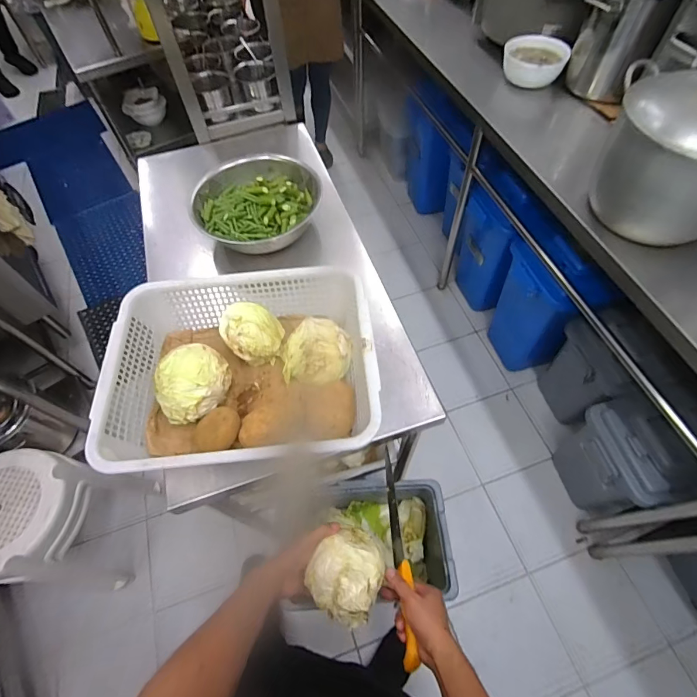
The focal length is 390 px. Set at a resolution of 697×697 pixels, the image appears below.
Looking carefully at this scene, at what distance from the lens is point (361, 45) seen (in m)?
2.104

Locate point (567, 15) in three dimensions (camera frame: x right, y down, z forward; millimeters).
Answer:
(653, -994, 1155)

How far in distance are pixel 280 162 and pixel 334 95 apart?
70.07 inches

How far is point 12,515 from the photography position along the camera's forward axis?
1.037 m

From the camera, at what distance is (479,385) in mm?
1815

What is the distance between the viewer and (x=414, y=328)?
1.994 metres

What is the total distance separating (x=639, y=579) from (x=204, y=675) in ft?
4.805

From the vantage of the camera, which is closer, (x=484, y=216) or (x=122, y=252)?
(x=484, y=216)

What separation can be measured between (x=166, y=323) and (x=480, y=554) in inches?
51.79

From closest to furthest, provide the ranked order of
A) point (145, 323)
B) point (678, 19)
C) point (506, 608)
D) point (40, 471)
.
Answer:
point (145, 323)
point (678, 19)
point (40, 471)
point (506, 608)

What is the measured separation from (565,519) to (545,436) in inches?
11.82

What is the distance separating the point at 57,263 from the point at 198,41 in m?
1.533

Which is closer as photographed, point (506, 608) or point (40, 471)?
point (40, 471)

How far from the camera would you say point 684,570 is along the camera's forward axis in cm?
135.3

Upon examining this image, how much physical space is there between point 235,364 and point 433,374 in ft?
4.491

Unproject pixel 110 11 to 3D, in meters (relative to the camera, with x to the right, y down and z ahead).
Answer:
(-1.157, -1.641, 1.885)

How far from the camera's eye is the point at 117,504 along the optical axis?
1.440 m

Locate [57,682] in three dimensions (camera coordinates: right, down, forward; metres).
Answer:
(-0.905, 1.038, 1.205)

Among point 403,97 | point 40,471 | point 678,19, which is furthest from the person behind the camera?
point 403,97

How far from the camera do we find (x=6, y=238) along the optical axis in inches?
61.15

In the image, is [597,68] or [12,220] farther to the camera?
[12,220]

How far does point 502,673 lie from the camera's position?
1.289 metres

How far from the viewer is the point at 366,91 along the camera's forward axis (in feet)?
7.468
